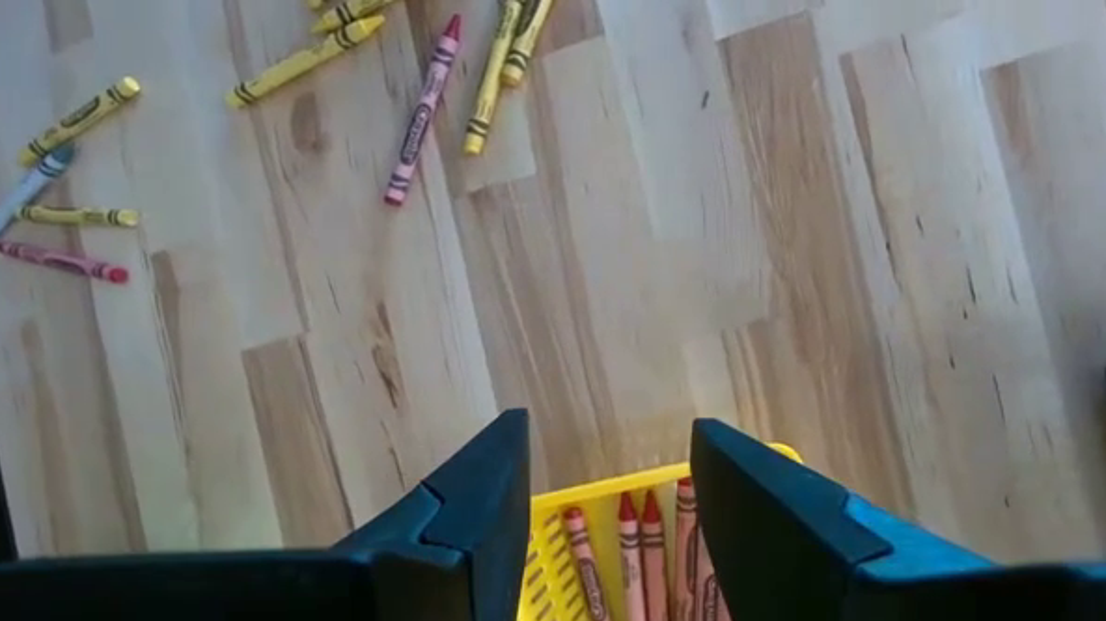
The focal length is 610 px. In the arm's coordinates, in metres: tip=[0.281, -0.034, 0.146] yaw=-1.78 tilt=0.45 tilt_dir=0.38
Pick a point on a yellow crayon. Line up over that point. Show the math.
Yellow crayon: at (112, 99)
Going straight down, the gripper lands at: (689, 384)
Offset right in the picture: about -0.302 m
Offset up in the picture: about 0.148 m
Picture right, in the arm's axes = (cos(yaw), sin(yaw)) = (cos(-1.78), sin(-1.78)) = (-0.208, -0.978)
Picture up, in the arm's axes = (-sin(yaw), cos(yaw)) = (0.978, -0.208)
Move = offset right * picture right + offset up * picture up = -0.302 * (-0.208, -0.978) + 0.148 * (0.978, -0.208) = (0.208, 0.265) m
Goal = tip + move = (0.281, -0.034) + (0.208, 0.265) = (0.489, 0.231) m
Distance to move = sqrt(0.208^2 + 0.265^2) = 0.337 m
Lined up to begin with (within 0.02 m)? 0.337 >= 0.02, so no
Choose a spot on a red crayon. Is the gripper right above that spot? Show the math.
Red crayon: at (448, 43)
Going straight down, the gripper lands at: (689, 384)
Offset right in the picture: about -0.107 m
Offset up in the picture: about 0.155 m
Picture right, in the arm's axes = (cos(yaw), sin(yaw)) = (cos(-1.78), sin(-1.78)) = (-0.208, -0.978)
Picture up, in the arm's axes = (-sin(yaw), cos(yaw)) = (0.978, -0.208)
Move = offset right * picture right + offset up * picture up = -0.107 * (-0.208, -0.978) + 0.155 * (0.978, -0.208) = (0.174, 0.072) m
Goal = tip + move = (0.281, -0.034) + (0.174, 0.072) = (0.455, 0.038) m
Distance to move = sqrt(0.174^2 + 0.072^2) = 0.188 m
Lined up (within 0.02 m)? 0.188 >= 0.02, so no
